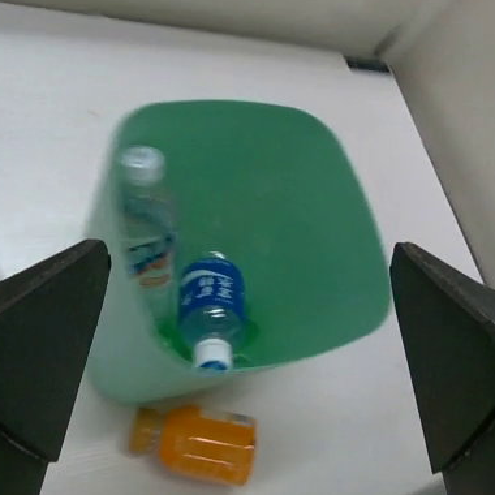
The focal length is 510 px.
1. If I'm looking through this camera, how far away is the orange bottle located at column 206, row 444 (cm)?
About 47.5 cm
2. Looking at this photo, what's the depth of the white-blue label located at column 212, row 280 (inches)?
About 18.7 in
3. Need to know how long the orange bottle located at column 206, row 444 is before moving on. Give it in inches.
About 4.6 in
